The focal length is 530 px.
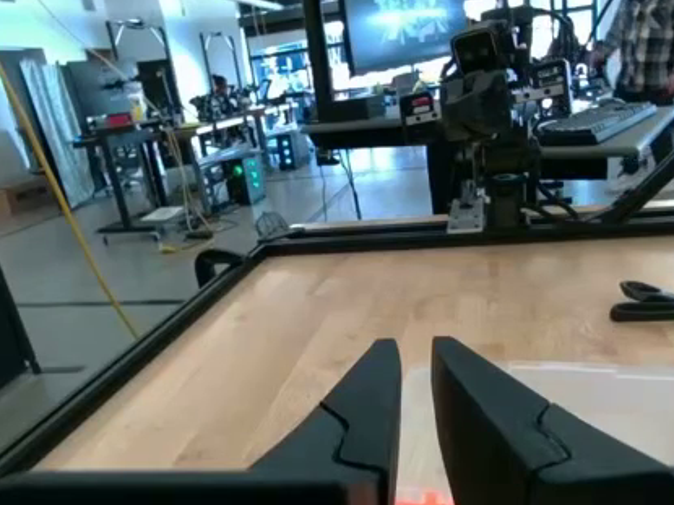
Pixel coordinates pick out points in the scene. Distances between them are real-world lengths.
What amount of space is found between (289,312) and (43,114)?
15.891 feet

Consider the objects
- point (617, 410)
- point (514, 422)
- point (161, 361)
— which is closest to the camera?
point (514, 422)

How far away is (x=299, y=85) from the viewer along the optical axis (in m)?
4.918

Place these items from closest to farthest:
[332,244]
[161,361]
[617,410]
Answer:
[617,410]
[161,361]
[332,244]

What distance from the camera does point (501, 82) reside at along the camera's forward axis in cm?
50.9

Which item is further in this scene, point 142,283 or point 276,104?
point 276,104

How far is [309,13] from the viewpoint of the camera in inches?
49.51

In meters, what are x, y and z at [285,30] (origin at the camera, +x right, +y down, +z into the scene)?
(-0.471, -2.044, 4.884)

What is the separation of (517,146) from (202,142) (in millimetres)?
4412

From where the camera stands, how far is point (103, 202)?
5.196 meters

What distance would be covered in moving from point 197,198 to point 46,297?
5.068 ft

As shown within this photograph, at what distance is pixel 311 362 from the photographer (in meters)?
0.490

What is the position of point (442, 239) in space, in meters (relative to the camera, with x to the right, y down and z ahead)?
(0.152, -0.019, 0.749)

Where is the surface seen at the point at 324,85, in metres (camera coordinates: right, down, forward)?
(-0.031, -0.417, 1.323)

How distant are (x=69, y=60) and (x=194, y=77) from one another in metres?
1.080

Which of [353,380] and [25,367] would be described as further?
[25,367]

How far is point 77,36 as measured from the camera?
15.609 ft

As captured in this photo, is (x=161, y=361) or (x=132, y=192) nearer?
(x=161, y=361)

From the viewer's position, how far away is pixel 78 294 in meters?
3.355

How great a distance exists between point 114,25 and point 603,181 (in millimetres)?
4769

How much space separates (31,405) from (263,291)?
1.931 m

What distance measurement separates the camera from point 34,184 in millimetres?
4783

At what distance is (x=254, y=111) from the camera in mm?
4794
